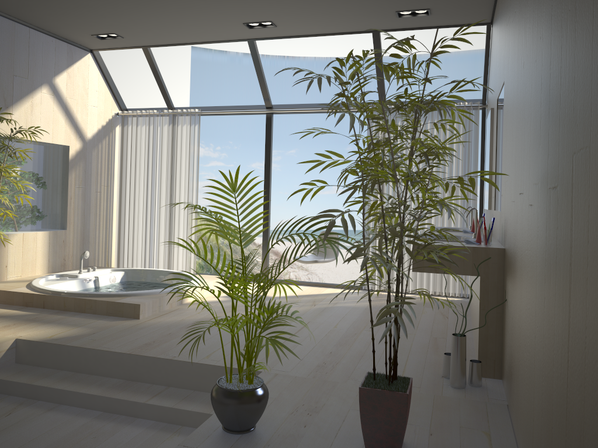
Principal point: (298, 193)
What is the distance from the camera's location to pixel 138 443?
2.69 meters

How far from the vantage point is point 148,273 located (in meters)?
5.98

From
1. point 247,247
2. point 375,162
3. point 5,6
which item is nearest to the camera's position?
point 375,162

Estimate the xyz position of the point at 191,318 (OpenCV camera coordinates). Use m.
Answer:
(-0.90, 1.05, 4.33)

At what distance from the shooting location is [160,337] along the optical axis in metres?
3.73

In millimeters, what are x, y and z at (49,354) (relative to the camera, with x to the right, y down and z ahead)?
(-1691, 1097, 3509)

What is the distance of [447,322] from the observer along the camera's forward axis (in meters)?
4.45

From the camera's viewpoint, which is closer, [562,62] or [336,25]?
[562,62]

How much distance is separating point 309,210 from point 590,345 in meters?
15.3

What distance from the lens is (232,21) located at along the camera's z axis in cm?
510

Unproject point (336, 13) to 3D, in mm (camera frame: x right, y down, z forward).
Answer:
(348, -1665, 4780)

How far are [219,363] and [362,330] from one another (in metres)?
1.35

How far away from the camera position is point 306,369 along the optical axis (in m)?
3.13

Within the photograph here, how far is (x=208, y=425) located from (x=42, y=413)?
1.31 meters

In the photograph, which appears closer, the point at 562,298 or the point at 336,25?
the point at 562,298

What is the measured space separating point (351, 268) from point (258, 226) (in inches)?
563

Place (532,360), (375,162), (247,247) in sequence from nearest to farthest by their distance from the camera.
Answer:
(532,360) → (375,162) → (247,247)

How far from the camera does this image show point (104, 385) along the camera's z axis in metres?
3.22

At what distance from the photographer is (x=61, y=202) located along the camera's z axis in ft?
19.4

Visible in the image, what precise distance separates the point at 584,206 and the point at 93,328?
12.1 ft

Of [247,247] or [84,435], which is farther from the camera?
[247,247]

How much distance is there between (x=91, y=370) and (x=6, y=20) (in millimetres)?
3652

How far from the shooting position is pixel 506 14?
3.40m
